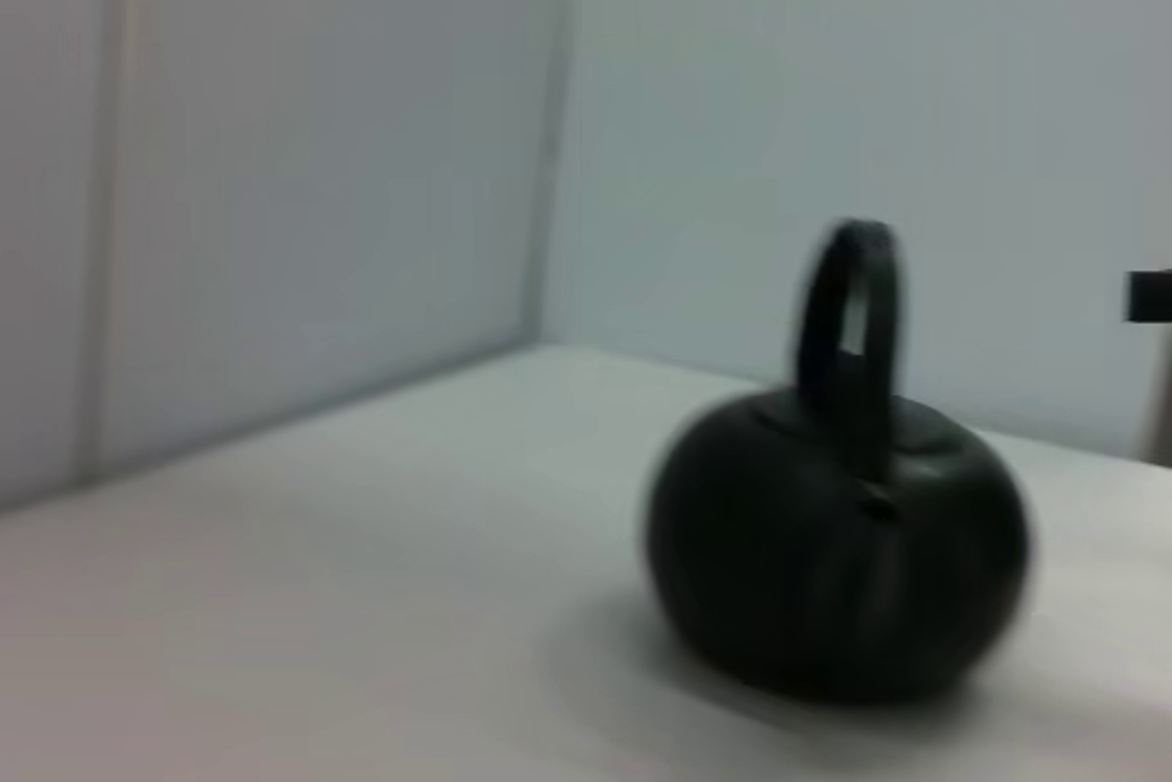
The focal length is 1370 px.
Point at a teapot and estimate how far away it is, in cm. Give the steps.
Position in the image: (834, 536)
Opposite edges: (735, 399), (1014, 606)
Apparent span = √((1014 - 735)² + (606 - 399)²) = 347 px
Actual span ≈ 11.1 cm
Distance from the camera = focal length · actual span / apparent span = 1370 · 11.1 / 347 = 43.8 cm
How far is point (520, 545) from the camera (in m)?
0.58
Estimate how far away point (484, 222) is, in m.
0.78
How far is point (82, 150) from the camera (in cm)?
52.4
